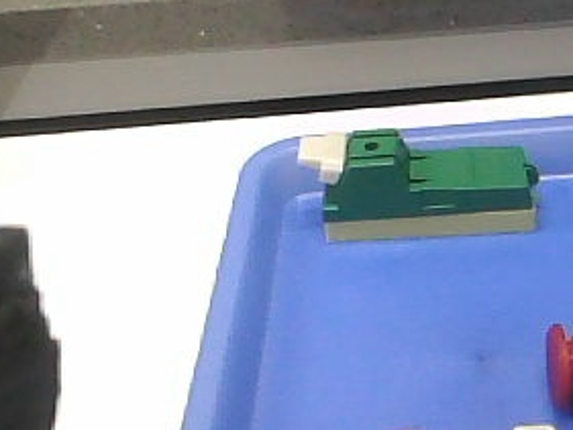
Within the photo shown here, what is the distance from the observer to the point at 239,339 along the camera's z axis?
49.0cm

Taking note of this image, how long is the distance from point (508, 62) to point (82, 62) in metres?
0.283

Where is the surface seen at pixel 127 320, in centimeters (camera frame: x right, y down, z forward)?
(-8.1, 5.3, 54.5)

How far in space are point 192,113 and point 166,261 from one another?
0.151 m

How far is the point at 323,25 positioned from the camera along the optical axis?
640mm

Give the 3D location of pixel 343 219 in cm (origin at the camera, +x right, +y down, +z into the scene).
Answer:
(3.1, 0.2, 55.4)

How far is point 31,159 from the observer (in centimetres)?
68.2

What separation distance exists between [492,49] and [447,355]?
0.241m

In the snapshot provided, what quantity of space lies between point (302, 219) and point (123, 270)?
102 millimetres

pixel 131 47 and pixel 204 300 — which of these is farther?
pixel 131 47

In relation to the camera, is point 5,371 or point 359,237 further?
point 359,237

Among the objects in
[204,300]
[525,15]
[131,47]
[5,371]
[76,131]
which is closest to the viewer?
[5,371]

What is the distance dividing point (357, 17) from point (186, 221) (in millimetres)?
168

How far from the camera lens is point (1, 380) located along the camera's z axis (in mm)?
95

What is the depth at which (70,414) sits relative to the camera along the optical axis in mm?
500

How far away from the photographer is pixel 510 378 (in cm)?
46.9

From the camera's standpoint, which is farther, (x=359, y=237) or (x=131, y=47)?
(x=131, y=47)

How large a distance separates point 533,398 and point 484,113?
23.5 cm

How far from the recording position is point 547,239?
53.6 cm

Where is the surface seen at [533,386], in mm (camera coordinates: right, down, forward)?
(113, 78, 463)

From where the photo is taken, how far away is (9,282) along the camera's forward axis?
0.096 meters

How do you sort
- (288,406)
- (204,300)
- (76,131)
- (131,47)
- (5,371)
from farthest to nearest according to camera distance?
1. (76,131)
2. (131,47)
3. (204,300)
4. (288,406)
5. (5,371)

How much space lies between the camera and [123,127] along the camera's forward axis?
70.7cm
